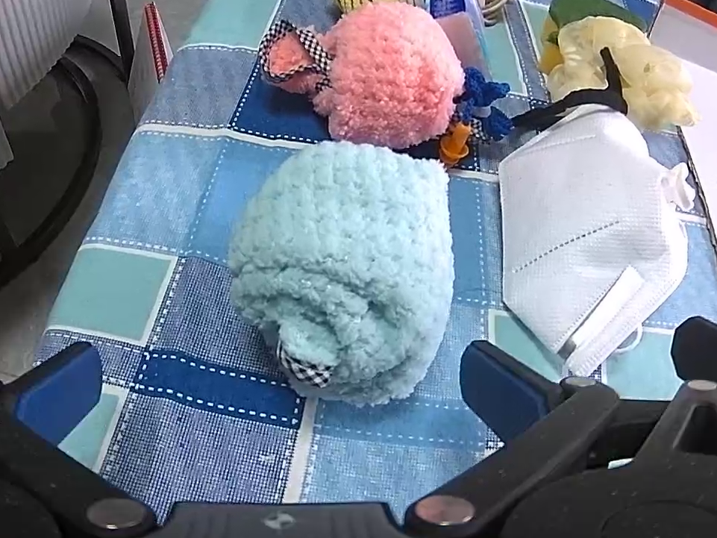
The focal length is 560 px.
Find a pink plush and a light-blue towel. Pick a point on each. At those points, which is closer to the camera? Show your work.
Pink plush: at (390, 89), depth ≈ 21.7 cm
Light-blue towel: at (341, 264), depth ≈ 14.3 cm
Depths: 14.3 < 21.7
Answer: light-blue towel
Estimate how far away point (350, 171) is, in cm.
15.8
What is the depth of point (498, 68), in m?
0.314
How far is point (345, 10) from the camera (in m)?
0.308
